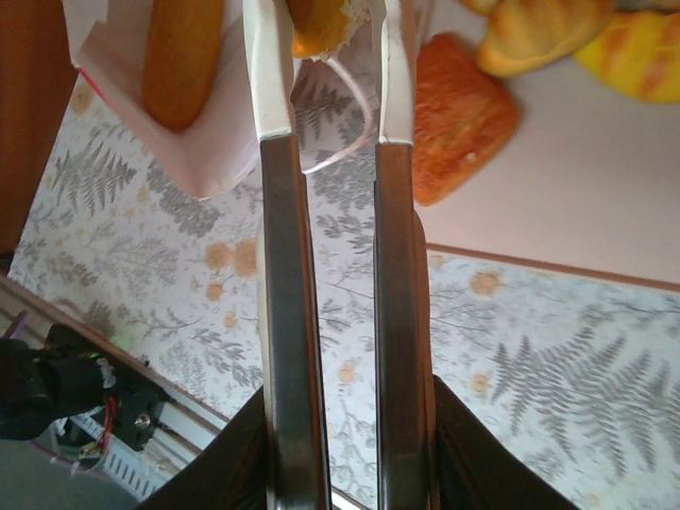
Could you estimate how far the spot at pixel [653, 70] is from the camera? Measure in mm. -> Approximately 283 millimeters.
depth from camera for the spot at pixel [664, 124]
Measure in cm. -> Around 30.3 centimeters.
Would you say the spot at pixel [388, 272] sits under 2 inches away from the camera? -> No.
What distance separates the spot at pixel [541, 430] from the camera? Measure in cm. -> Around 31.3 centimeters.
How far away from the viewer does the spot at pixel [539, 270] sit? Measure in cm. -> Roughly 32.4 centimeters from the viewpoint.
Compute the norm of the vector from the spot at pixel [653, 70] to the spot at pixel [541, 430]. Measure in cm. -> My estimate is 27.0 centimeters.
